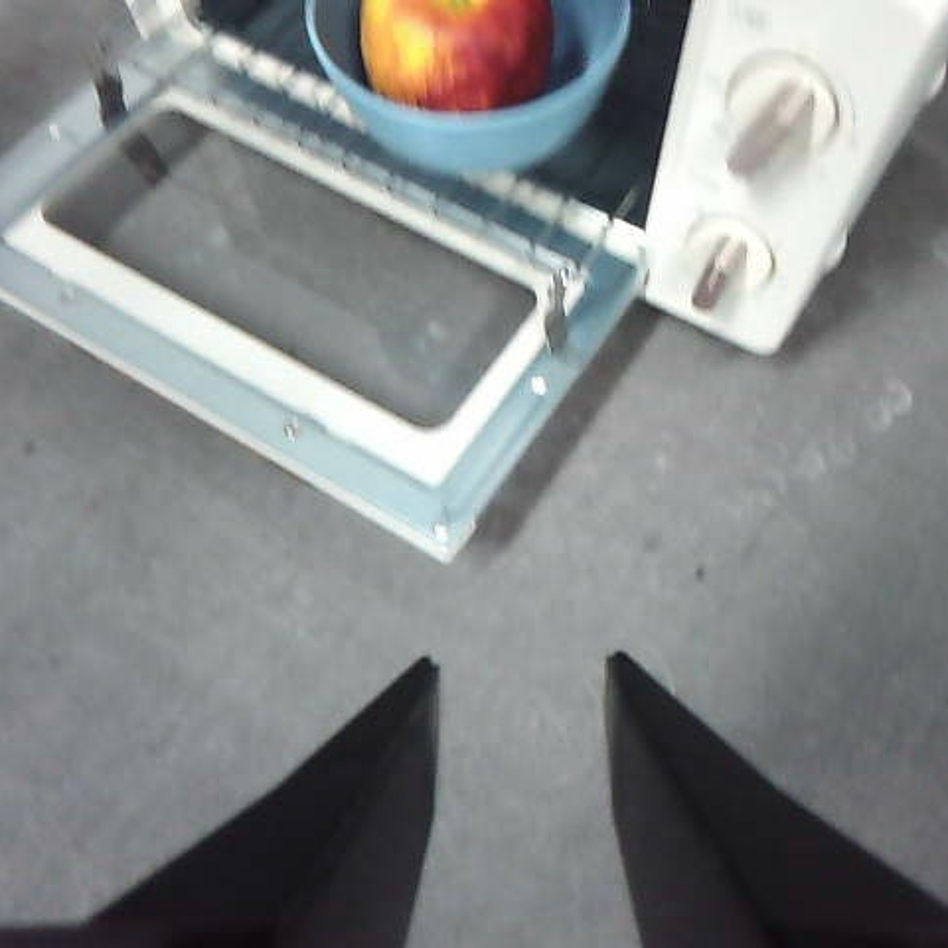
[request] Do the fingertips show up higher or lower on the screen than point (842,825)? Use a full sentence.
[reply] The fingertips are higher in the shot.
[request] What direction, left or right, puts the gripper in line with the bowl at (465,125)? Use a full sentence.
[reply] In the photo, the bowl at (465,125) is found to the left of the gripper.
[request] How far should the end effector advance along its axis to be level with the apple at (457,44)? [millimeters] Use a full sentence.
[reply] The apple at (457,44) lies ahead of the gripper tips, along the gripper axis, by 250 millimeters.
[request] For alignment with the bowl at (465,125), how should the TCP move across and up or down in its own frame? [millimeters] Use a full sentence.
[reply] The sideways and vertical offset from the gripper's axis to the bowl at (465,125) is 19 millimeters to the left and 72 millimeters up.
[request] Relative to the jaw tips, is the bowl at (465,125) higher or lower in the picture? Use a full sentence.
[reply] The bowl at (465,125) is higher in the picture.
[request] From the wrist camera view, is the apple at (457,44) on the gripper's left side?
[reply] Yes.
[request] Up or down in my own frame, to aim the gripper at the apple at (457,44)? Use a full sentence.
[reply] In the gripper frame, pointing straight at the apple at (457,44) requires the gripper to move up.
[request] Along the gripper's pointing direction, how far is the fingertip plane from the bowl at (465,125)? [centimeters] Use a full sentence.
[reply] Projected onto the approach axis, the distance from the fingertips to the bowl at (465,125) comes to 23.3 centimeters.
